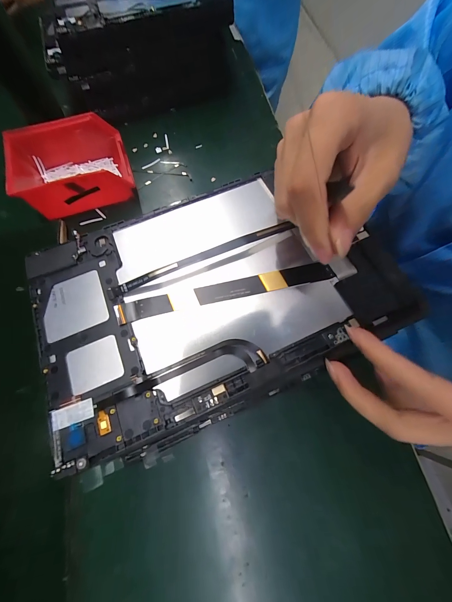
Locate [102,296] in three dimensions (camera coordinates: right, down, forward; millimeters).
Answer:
(-87, -5, 175)

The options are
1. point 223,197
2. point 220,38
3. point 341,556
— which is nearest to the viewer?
point 223,197

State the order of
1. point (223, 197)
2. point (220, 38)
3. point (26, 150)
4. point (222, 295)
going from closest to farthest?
point (222, 295) → point (223, 197) → point (26, 150) → point (220, 38)

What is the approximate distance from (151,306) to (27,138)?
0.347 meters

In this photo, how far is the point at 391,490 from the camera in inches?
11.30

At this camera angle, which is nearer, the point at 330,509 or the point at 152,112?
the point at 330,509

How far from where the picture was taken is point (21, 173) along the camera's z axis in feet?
1.138

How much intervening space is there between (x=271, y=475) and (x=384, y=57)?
0.365m

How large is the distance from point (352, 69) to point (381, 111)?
0.041 meters

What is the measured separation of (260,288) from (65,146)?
0.373 m

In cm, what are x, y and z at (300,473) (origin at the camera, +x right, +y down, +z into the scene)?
(7.4, 17.2, 28.7)

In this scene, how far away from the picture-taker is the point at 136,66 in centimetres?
35.0

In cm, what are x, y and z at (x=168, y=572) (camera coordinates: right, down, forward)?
(-5.6, 25.2, 26.8)

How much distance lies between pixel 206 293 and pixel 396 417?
0.424 feet

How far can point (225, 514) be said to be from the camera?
0.279 metres

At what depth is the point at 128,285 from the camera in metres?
0.172

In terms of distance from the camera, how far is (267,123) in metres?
0.422

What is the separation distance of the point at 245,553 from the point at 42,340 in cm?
27.5

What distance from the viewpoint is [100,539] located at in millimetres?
275

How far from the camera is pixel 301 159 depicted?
4.84 inches

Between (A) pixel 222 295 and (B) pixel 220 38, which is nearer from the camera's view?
(A) pixel 222 295

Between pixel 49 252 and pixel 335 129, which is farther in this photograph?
pixel 49 252

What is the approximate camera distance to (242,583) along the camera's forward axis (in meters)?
0.266
